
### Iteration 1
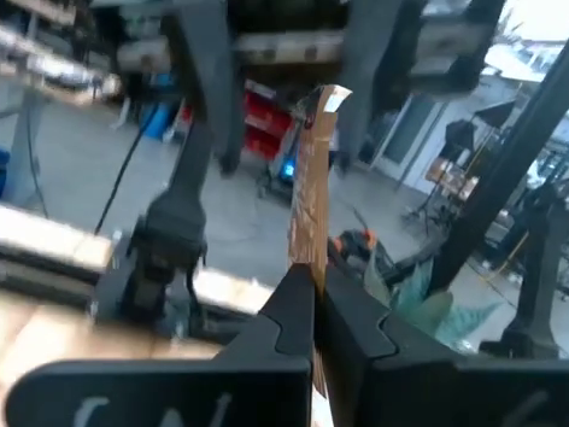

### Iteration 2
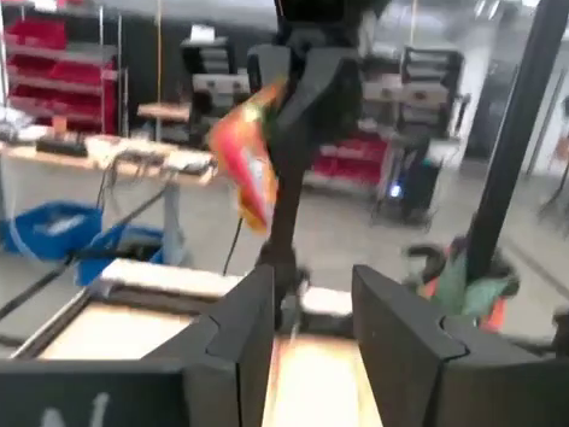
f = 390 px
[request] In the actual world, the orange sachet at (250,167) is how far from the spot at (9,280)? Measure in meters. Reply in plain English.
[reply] 2.71 meters
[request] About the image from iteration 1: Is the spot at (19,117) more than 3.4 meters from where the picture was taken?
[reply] No.
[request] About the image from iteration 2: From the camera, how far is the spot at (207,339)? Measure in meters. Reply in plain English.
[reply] 0.06 meters, roughly.
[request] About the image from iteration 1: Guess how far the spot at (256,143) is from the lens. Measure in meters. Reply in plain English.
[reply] That's 4.25 meters.
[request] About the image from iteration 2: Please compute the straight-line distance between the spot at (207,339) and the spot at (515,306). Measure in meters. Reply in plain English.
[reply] Roughly 3.23 meters in a straight line.
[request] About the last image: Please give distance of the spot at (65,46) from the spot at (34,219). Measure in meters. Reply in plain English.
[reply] My estimate is 2.72 meters.
